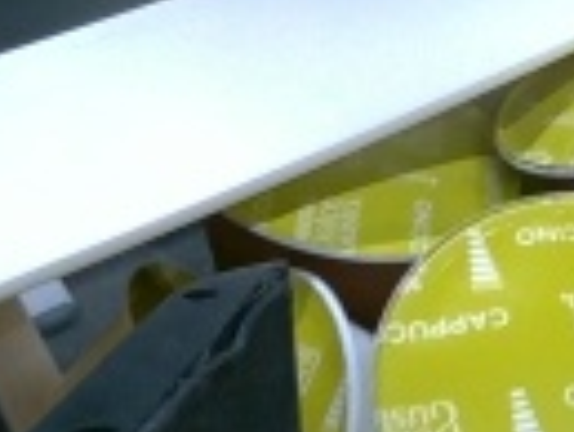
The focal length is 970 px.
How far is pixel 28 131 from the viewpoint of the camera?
14.7 cm

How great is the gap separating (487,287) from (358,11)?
0.07 metres

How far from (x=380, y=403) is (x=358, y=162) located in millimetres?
44

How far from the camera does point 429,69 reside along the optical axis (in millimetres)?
144

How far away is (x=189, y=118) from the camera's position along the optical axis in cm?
14.3

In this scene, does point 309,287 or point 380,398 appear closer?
point 380,398

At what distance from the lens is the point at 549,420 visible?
0.320 ft

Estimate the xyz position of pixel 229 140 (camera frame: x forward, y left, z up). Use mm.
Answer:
(137, 7, 10)

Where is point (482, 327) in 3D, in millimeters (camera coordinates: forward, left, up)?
(104, -21, -12)

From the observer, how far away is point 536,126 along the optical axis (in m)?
0.14

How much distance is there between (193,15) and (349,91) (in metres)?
0.04

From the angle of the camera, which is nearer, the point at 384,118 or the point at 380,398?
the point at 380,398

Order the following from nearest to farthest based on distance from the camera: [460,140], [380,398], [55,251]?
[380,398] → [55,251] → [460,140]

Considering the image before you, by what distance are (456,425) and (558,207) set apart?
0.103 ft

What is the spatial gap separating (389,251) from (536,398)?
3.8 centimetres

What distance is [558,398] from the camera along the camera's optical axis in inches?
3.89

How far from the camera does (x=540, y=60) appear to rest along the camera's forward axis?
0.465ft

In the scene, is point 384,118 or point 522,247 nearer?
point 522,247

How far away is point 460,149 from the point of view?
0.485 feet

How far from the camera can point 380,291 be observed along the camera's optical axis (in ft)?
0.43

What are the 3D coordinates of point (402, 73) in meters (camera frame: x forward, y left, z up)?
(0.144, -0.017, 0.021)

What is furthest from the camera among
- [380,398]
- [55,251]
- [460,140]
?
[460,140]

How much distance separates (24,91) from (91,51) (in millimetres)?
14
